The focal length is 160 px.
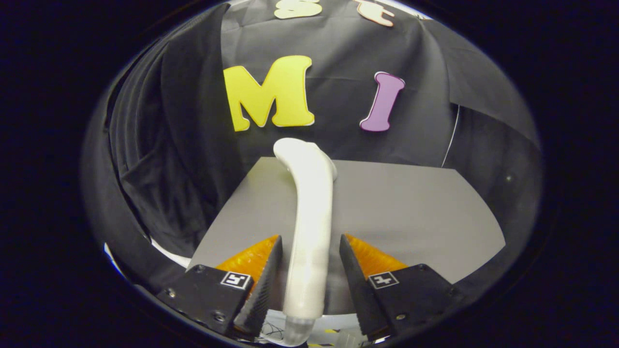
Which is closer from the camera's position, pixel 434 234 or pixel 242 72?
pixel 434 234

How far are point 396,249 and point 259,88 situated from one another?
1.858 feet

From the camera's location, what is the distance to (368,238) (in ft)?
0.468

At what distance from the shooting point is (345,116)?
0.467 metres

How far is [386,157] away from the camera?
55.8 cm

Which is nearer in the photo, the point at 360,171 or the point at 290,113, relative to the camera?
the point at 360,171

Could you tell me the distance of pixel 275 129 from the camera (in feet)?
1.668

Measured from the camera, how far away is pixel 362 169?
27.6cm

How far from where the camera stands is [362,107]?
1.444 feet

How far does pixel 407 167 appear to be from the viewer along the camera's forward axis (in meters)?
0.290

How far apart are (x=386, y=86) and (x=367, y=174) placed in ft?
1.242

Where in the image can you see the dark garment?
(159, 159)

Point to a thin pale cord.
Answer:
[452,136]

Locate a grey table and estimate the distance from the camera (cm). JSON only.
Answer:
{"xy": [411, 212], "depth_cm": 17.3}

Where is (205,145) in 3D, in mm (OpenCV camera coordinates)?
(-147, -48, 169)

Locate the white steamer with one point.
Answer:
(312, 217)

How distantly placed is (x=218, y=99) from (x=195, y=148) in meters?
0.082

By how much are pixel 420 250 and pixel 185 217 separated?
30.2 cm

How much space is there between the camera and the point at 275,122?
486 millimetres

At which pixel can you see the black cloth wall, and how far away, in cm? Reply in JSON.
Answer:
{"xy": [411, 96], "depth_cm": 38.4}

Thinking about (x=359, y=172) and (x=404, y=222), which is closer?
(x=404, y=222)

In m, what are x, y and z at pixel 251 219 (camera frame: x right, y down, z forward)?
(-0.075, 0.059, 0.171)
